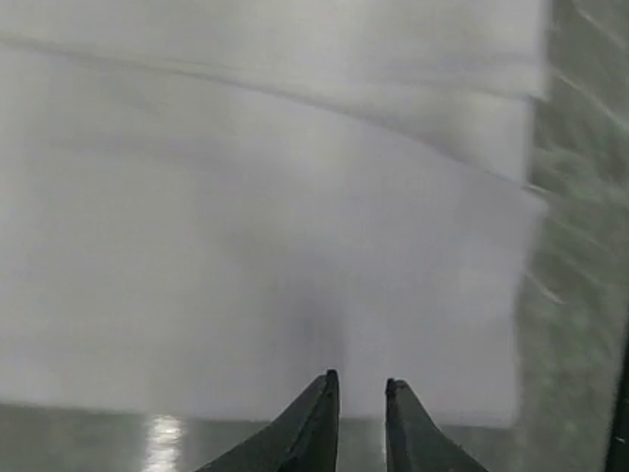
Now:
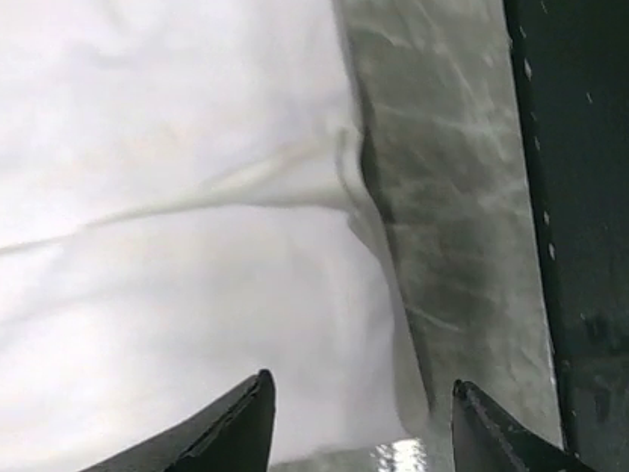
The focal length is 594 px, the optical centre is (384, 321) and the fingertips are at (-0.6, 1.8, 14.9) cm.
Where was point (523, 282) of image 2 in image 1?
[623, 275]
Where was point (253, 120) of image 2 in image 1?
[437, 33]
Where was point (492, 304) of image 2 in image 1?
[592, 287]
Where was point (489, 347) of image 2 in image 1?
[578, 324]
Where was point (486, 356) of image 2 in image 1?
[573, 331]
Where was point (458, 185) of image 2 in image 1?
[597, 169]
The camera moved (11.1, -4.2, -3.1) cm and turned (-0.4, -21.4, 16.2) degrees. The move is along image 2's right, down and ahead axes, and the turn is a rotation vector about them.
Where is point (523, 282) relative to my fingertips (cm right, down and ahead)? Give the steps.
Same point in image 1: (623, 275)
Lens distortion: small
With the camera's turn undone = (623, 275) rotated by (0.4, 21.4, -16.2) degrees = (908, 139)
Parallax in x = 908 - 523 = 385 px
Pixels from centre = 908 - 384 = 524 px
Depth = (focal length * move right - pixels from centre * move ahead) / parallax = (594 * 11.1 - 524 * (-3.1)) / 385 = (6593.4 - (-1624.4)) / 385 = 8217.8 / 385 = 21.3 cm
Right of the camera = (x - centre x) * depth / focal length = (523 - 384) * 21.3 / 594 = 5.0 cm
Down from the camera = (y - centre y) * depth / focal length = (282 - 321) * 21.3 / 594 = -1.4 cm
From the fingertips = (right, down, depth) - fingertips = (5.0, -1.4, 21.3) - (-0.6, 1.8, 14.9) = (5.6, -3.2, 6.4) cm
Between the fingers? no
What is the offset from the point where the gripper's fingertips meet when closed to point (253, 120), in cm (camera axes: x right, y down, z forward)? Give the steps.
Same point in image 1: (437, 33)
Lens distortion: small
With the camera's turn undone = (437, 33) rotated by (0.4, 21.4, -16.2) degrees = (581, -33)
Parallax in x = 581 - 253 = 328 px
Pixels from centre = 581 - 384 = 197 px
Depth = (focal length * move right - pixels from centre * move ahead) / parallax = (594 * 11.1 - 197 * (-3.1)) / 328 = (6593.4 - (-610.7)) / 328 = 7204.1 / 328 = 22.0 cm
Right of the camera = (x - centre x) * depth / focal length = (253 - 384) * 22.0 / 594 = -4.9 cm
Down from the camera = (y - centre y) * depth / focal length = (120 - 321) * 22.0 / 594 = -7.4 cm
From the fingertips = (right, down, depth) - fingertips = (-4.9, -7.4, 22.0) - (-0.6, 1.8, 14.9) = (-4.3, -9.2, 7.1) cm
Between the fingers? no
